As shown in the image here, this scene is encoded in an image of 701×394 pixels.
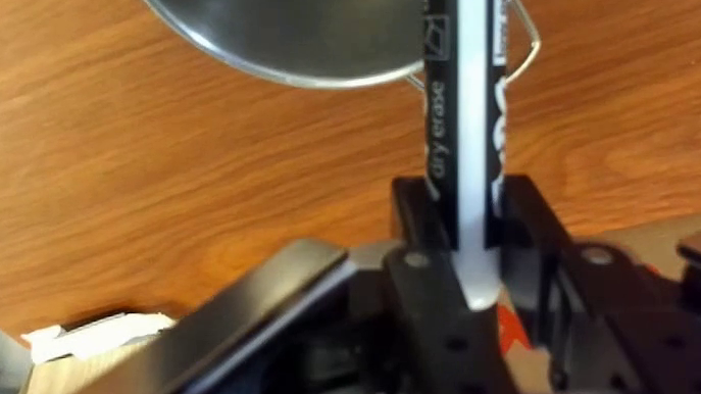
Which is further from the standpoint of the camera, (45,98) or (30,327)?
(30,327)

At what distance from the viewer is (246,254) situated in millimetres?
349

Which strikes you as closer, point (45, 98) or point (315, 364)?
point (315, 364)

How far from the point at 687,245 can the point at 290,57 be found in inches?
4.22

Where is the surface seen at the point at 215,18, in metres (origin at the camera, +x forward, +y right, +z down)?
(0.194, -0.036, -0.047)

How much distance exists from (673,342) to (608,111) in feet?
0.600

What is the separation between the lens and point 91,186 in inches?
12.82

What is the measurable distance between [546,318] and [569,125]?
156mm

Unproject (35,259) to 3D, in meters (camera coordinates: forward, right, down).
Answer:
(0.367, -0.154, 0.030)

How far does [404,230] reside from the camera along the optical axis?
15.3 centimetres

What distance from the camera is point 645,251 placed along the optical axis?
0.977 feet

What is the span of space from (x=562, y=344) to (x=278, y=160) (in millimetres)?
192

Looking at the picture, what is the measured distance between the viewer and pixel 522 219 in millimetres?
146

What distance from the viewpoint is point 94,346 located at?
0.407 metres

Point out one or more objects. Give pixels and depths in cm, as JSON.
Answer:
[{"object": "marker", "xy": [468, 49], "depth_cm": 14.7}]

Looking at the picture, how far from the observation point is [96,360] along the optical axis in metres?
0.411

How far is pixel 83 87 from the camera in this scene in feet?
0.936

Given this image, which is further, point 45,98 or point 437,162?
point 45,98
